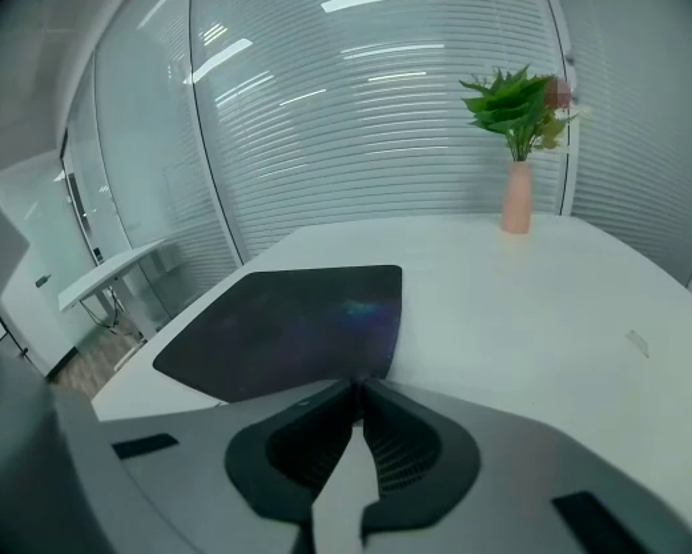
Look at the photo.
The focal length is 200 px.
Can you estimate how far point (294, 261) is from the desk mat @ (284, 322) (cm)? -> 17.1 cm
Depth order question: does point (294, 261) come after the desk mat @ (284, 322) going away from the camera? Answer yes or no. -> yes
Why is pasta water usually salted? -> Salting the water seasons the pasta as it cooks.
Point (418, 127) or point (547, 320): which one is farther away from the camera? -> point (418, 127)
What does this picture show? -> A gripper's view of a white table with a dark mat and a vase of leafy greenery on it, in a room with glass walls and blinds.
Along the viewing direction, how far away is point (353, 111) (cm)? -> 43.1 cm
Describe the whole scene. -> A gripper with dark fingertips reaches over a white table holding a dark mat and a vase with green leaves. Behind the table are glass panels with horizontal blinds that reflect ceiling lights. Another table stands off to the left on a wood-look floor.
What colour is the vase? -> Pink or peach
